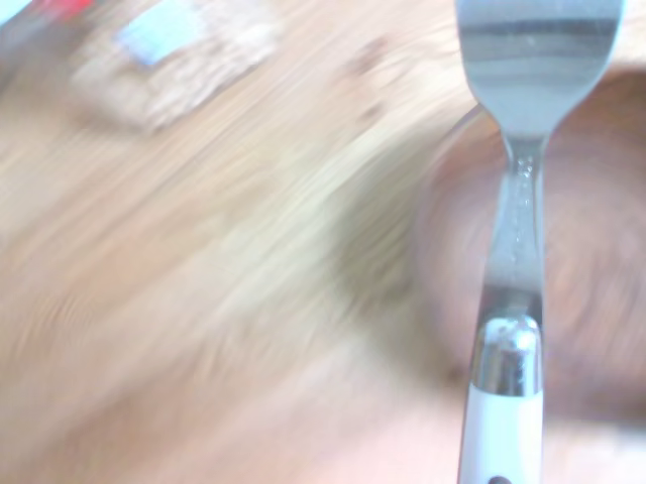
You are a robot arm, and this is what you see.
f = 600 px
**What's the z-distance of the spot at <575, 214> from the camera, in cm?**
Roughly 34.0 centimeters.

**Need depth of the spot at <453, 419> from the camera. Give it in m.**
Roughly 0.338 meters.

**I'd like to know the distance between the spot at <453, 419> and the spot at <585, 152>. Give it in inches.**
Roughly 6.5 inches.

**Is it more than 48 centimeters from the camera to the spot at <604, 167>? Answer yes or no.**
No.

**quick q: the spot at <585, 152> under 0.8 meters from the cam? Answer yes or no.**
Yes.

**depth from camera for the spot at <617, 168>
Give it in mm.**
Roughly 337 millimeters.

